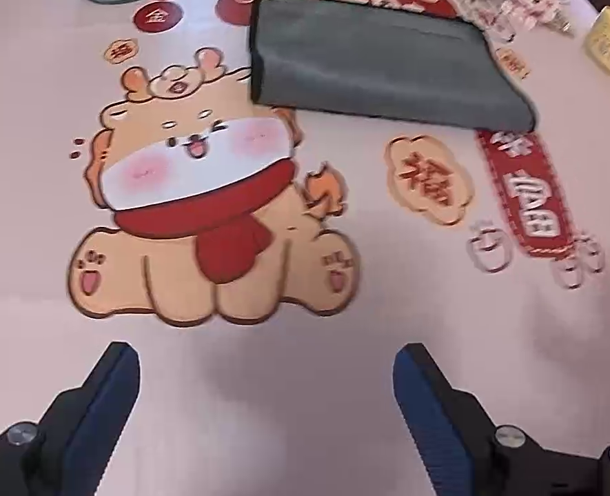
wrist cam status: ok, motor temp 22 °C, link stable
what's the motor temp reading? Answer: 22 °C
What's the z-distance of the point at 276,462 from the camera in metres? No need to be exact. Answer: About 0.24 m.
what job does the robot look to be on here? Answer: folding or handling a cloth
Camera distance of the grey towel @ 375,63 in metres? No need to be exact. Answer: About 0.39 m.
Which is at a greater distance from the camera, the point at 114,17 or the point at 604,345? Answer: The point at 114,17.
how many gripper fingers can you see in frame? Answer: There are two gripper fingers in view.
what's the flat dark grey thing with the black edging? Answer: a folded cloth or towel
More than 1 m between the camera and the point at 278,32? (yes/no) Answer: No.
